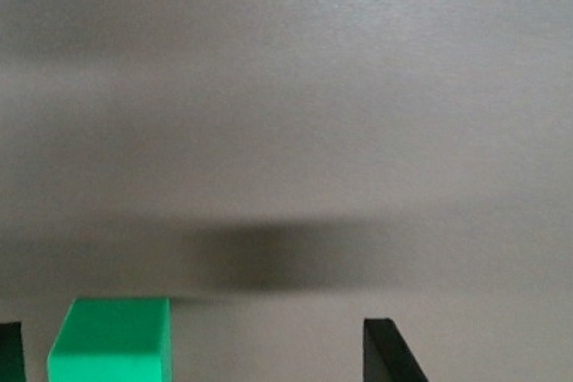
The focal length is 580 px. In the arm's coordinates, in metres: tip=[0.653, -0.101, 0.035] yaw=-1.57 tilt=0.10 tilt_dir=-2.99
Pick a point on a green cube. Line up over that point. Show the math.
Green cube: pixel (111, 357)
Spot straight below the gripper: (198, 268)
Error right in the picture ~ -0.025 m
Error up in the picture ~ -0.011 m
Picture right, in the arm's axes = (cos(yaw), sin(yaw)) = (cos(-1.57), sin(-1.57)) = (0.001, -1.000)
Picture up, in the arm's axes = (-sin(yaw), cos(yaw)) = (1.000, 0.001)
Move = error right * picture right + error up * picture up = -0.025 * (0.001, -1.000) + (-0.011) * (1.000, 0.001) = (-0.011, 0.025) m
Target = tip + move = (0.653, -0.101) + (-0.011, 0.025) = (0.642, -0.076) m
Length of the move = sqrt((-0.011)**2 + 0.025**2) = 0.027 m
Lined up before the move (within 0.02 m)? 0.027 >= 0.02, so no
